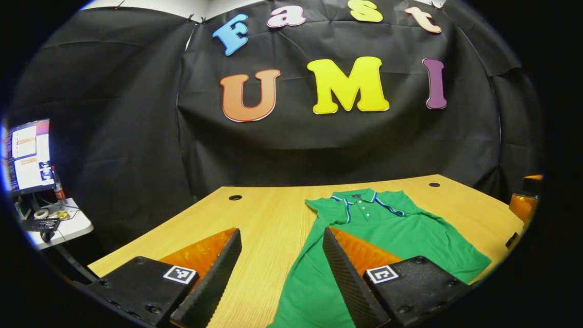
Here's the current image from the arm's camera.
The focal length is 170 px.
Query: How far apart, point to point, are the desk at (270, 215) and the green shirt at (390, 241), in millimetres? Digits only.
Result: 342
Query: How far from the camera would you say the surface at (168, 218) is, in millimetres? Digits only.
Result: 613
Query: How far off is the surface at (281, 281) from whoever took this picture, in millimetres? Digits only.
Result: 228
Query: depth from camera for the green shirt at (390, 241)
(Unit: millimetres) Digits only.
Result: 284
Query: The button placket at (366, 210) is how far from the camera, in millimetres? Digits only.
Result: 431
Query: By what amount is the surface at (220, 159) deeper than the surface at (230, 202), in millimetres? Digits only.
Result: 210
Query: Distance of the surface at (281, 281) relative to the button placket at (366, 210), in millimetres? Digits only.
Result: 324
